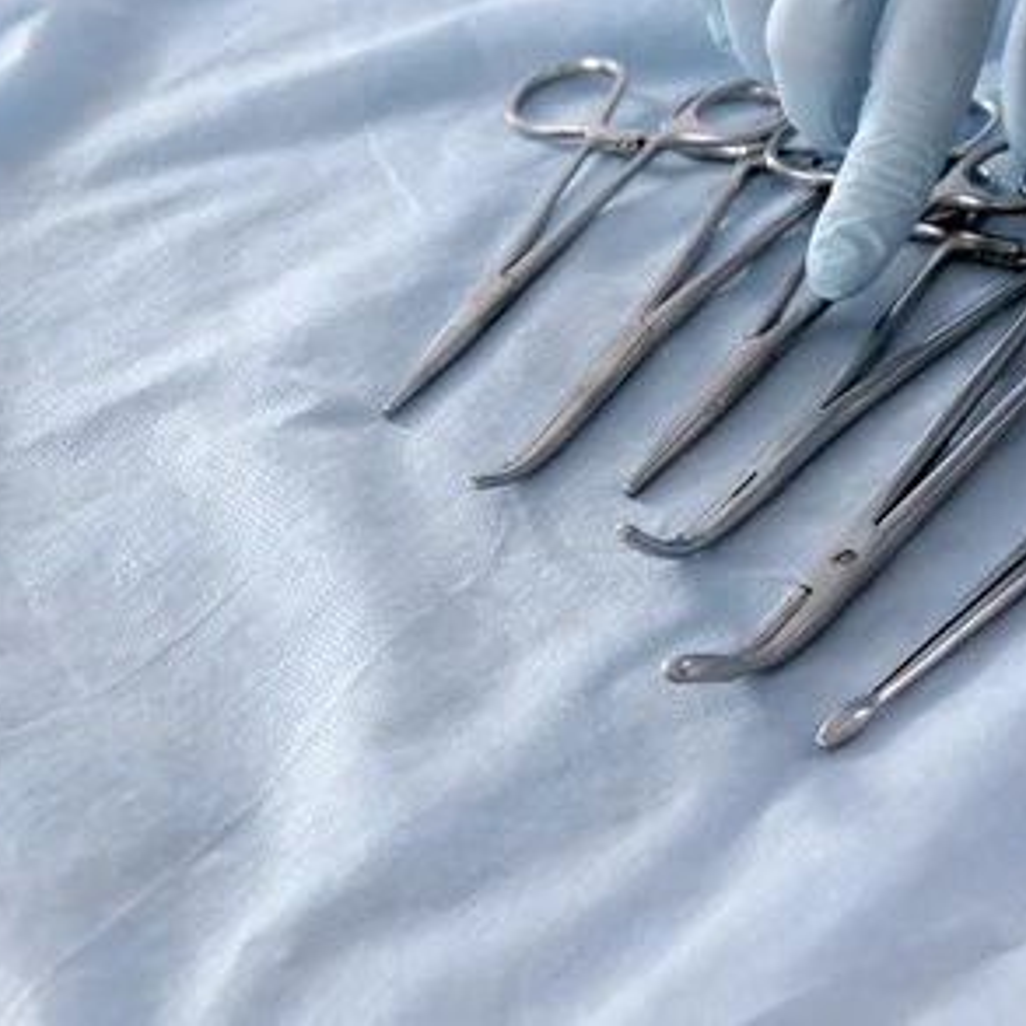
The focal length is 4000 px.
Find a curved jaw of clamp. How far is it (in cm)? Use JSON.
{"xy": [758, 646], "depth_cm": 77.3}
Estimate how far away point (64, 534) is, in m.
0.815
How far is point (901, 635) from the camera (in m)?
0.785
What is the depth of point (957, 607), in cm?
78.5
